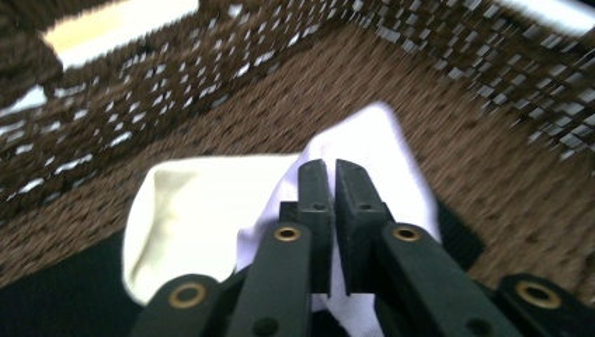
Input: Distance between pixel column 507, row 169 and the cream cloth at column 188, row 211 please
Output: 20.5cm
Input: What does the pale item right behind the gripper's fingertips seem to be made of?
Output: Soft fabric
Input: depth from camera for the cream cloth at column 188, row 211
Output: 15.4cm
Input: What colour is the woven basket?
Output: The woven basket is brown.
Input: Range to pixel column 468, row 129?
Output: 22.0cm
Input: So how far away from us is pixel column 507, row 169 in this picture?
Output: 20.5cm
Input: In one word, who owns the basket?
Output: Unknown
